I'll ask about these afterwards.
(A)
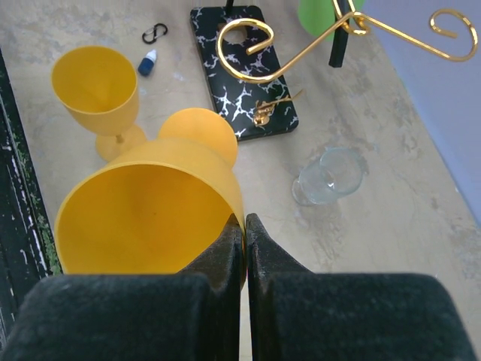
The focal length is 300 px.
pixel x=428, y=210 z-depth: 56 centimetres
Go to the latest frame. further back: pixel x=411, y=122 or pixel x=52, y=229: pixel x=411, y=122
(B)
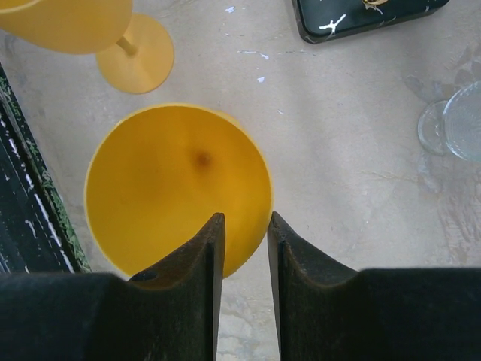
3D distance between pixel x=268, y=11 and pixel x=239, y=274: 26 centimetres
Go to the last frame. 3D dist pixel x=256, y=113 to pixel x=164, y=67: 10 centimetres
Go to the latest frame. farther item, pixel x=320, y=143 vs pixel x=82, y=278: pixel x=320, y=143
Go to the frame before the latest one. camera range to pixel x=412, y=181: 57 centimetres
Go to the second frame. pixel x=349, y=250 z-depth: 30 centimetres
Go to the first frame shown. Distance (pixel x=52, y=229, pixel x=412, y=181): 62 centimetres
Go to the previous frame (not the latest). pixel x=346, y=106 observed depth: 58 centimetres
